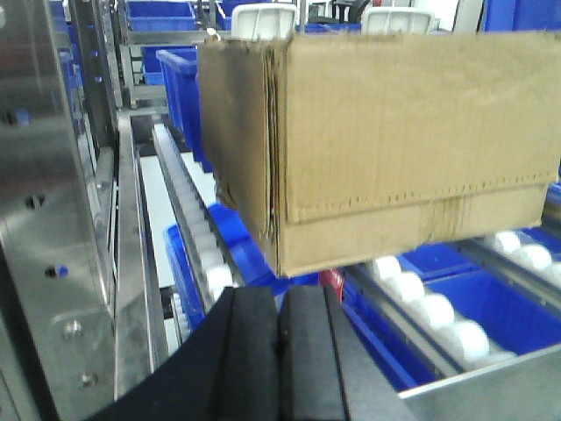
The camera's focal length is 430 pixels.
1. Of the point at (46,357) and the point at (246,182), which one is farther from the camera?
The point at (246,182)
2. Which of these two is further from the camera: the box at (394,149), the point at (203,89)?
The point at (203,89)
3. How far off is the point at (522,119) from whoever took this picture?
396 millimeters
